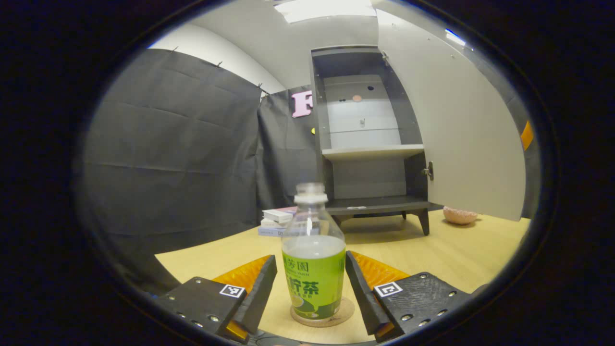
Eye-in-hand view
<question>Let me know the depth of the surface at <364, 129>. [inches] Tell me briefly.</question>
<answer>The surface at <364, 129> appears at a camera distance of 27.4 in.</answer>
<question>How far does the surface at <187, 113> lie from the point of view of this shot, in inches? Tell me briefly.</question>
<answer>The estimated depth of the surface at <187, 113> from the camera is 28.3 in.</answer>
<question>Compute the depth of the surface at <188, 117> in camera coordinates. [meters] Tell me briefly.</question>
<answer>The distance from the camera to the surface at <188, 117> is 0.733 m.</answer>
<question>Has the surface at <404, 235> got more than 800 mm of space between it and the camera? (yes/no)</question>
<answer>No.</answer>
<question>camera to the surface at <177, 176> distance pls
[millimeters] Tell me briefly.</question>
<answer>The range from the camera to the surface at <177, 176> is 672 mm.</answer>
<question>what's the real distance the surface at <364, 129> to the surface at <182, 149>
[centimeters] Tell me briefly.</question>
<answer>Between the surface at <364, 129> and the surface at <182, 149>, the distance is 106.1 cm.</answer>
